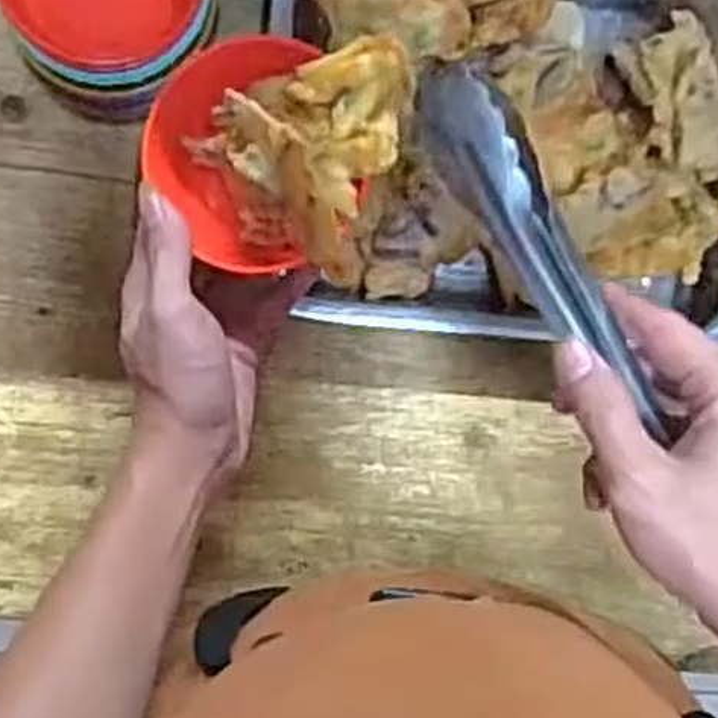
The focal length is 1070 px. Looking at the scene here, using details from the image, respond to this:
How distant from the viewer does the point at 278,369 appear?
682 millimetres

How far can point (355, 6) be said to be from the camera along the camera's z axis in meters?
0.641

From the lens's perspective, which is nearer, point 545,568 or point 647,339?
point 647,339

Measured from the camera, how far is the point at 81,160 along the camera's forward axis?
678 mm

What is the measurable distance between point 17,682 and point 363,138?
0.930 feet

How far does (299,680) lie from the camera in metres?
0.380

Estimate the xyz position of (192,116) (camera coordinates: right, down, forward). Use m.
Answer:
(-0.085, -0.120, 0.555)

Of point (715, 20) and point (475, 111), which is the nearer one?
point (475, 111)

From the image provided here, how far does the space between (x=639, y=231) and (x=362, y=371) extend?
0.613ft

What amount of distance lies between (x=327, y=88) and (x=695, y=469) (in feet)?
0.788

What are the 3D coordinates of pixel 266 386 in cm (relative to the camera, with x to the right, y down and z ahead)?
(-5.9, 1.8, 68.0)

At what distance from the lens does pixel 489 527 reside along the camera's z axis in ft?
2.268

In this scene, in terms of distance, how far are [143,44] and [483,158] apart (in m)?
0.252

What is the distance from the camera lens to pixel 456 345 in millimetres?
694

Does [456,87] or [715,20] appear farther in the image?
[715,20]

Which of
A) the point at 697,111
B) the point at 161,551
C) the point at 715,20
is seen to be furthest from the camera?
the point at 715,20

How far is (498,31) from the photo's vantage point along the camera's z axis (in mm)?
663

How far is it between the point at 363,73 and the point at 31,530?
1.142 feet

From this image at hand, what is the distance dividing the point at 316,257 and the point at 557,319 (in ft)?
0.414

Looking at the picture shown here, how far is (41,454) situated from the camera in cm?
65.9

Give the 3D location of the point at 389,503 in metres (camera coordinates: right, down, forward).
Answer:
(0.019, 0.093, 0.684)

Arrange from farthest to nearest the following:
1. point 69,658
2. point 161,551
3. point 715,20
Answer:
point 715,20
point 161,551
point 69,658

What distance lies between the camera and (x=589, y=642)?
16.94 inches
